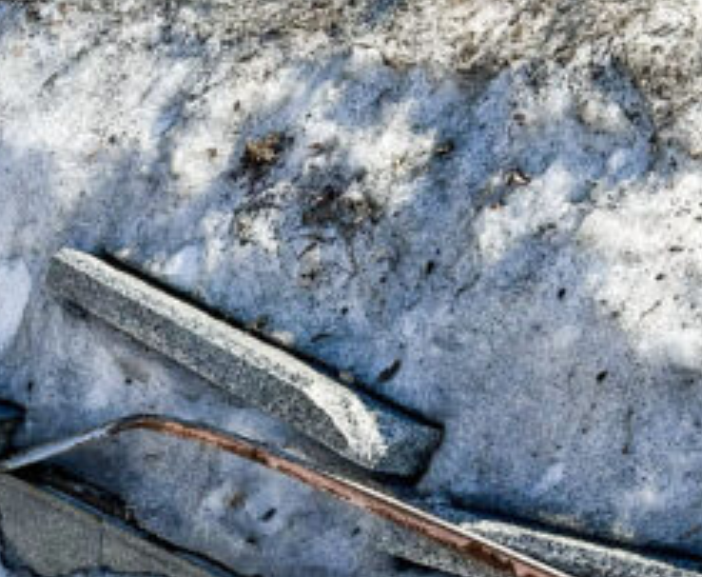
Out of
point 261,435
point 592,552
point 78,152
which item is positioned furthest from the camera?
point 78,152

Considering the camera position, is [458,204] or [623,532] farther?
[458,204]

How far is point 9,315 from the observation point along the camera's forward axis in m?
4.69

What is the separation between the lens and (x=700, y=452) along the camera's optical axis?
3.39 m

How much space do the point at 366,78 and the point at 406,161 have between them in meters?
0.38

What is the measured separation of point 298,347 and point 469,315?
0.52 metres

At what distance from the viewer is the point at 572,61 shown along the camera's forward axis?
415cm

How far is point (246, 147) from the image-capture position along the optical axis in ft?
14.6

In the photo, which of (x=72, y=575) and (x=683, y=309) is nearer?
(x=683, y=309)

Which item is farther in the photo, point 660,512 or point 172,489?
point 172,489

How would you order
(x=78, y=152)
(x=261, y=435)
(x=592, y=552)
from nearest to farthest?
(x=592, y=552), (x=261, y=435), (x=78, y=152)

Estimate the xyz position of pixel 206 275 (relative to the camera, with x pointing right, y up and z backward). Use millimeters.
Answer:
(-441, 40, -4296)

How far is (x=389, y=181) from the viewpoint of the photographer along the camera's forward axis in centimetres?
420

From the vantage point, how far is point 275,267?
421 centimetres

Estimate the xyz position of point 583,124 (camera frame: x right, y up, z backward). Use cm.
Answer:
(62, 44, -400)

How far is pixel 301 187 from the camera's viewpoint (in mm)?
4305

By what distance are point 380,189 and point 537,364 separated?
31.4 inches

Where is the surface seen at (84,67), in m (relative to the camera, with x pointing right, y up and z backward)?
(-0.94, 0.78, -4.93)

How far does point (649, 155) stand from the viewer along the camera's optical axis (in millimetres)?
3861

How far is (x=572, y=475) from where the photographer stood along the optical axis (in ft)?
11.6

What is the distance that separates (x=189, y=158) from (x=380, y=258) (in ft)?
2.65

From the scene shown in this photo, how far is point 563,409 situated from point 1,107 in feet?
7.92

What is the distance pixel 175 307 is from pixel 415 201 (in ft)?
2.49
